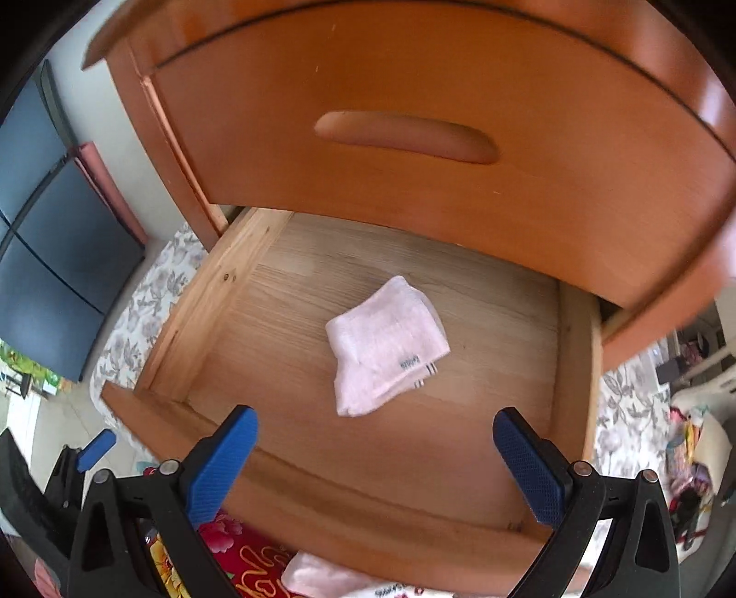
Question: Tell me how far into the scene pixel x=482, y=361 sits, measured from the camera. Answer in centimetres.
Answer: Roughly 24.6 centimetres.

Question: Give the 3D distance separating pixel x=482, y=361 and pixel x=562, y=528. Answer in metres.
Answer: They're about 0.213 metres apart.

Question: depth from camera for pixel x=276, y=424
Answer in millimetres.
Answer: Looks like 229 millimetres.

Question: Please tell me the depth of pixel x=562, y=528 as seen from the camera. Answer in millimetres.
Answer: The camera is 41 millimetres from pixel x=562, y=528.

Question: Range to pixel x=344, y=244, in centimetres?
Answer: 31.1 centimetres from the camera.

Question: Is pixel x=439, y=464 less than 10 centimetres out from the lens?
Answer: No

